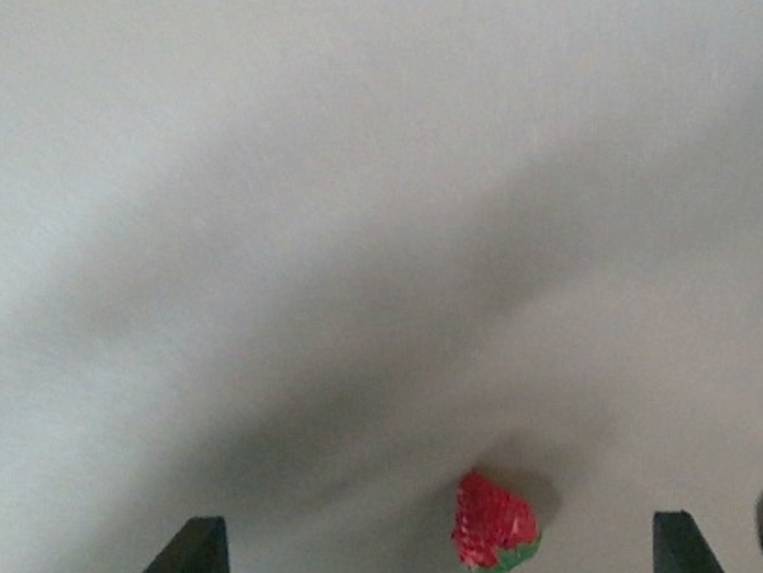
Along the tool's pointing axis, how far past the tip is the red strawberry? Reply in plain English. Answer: About 9.2 centimeters.
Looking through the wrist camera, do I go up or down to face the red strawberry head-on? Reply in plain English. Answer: Should be down.
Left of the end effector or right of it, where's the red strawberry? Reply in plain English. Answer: Should be right.
